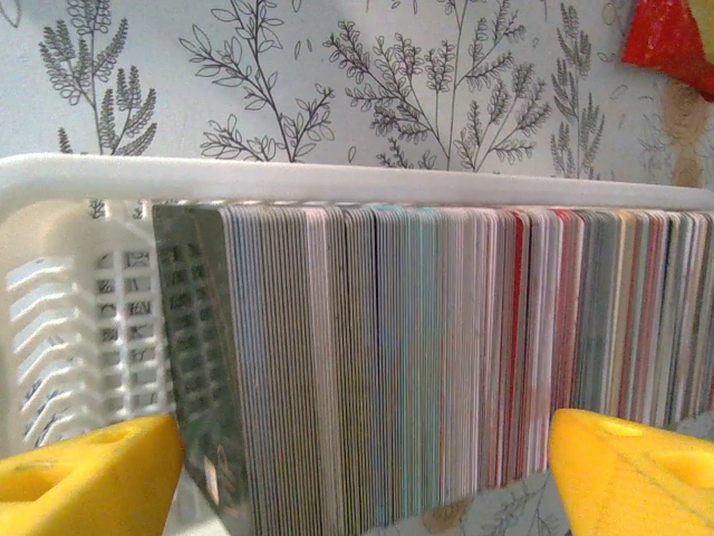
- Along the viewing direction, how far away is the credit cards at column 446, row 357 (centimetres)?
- 11.4 cm
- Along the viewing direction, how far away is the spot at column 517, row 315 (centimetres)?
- 12.3 cm
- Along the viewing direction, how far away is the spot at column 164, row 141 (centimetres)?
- 12.8 cm
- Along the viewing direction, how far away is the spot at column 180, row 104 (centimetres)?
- 12.8 cm
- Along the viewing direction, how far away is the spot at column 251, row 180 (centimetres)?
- 10.0 cm
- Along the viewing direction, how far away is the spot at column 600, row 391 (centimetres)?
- 14.7 cm
